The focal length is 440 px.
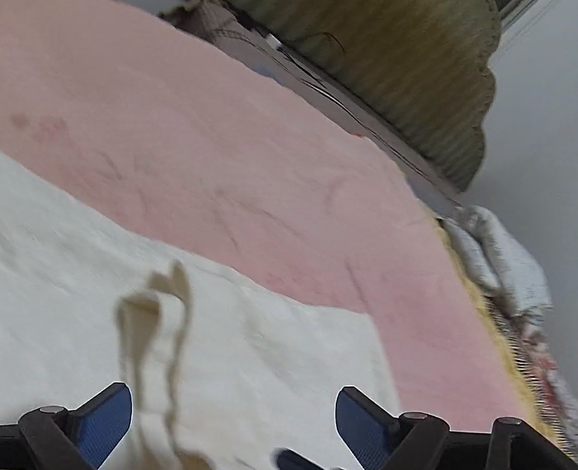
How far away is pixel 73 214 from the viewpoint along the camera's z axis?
0.213 metres

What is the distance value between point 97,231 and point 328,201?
1.342 feet

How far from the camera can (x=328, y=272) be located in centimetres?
46.2

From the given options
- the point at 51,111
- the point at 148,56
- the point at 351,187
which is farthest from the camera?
the point at 351,187

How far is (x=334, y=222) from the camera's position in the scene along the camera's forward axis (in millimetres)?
564

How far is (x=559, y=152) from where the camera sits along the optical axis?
5.850 ft

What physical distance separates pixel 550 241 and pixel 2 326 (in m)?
2.096

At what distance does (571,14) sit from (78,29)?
2.080 metres

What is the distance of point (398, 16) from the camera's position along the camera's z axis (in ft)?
4.799

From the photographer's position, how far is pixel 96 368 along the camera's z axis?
0.169m

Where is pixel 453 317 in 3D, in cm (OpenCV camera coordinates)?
(27.8, 13.0, 68.4)

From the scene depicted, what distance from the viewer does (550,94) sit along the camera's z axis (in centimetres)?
183.9

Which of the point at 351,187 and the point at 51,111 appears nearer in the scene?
the point at 51,111

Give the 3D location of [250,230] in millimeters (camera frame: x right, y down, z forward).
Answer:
(-36, -4, 405)

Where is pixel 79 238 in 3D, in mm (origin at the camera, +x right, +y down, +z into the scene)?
(-107, 0, 205)

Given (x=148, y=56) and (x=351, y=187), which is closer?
(x=148, y=56)

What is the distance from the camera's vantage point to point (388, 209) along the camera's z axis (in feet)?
2.538

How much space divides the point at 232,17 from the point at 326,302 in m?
1.063

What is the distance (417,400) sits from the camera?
0.424 m

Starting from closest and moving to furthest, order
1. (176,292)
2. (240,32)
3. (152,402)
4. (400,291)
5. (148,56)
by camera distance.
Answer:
(152,402) < (176,292) < (148,56) < (400,291) < (240,32)

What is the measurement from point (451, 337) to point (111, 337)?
555 mm

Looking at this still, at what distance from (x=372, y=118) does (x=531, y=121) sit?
93.1cm
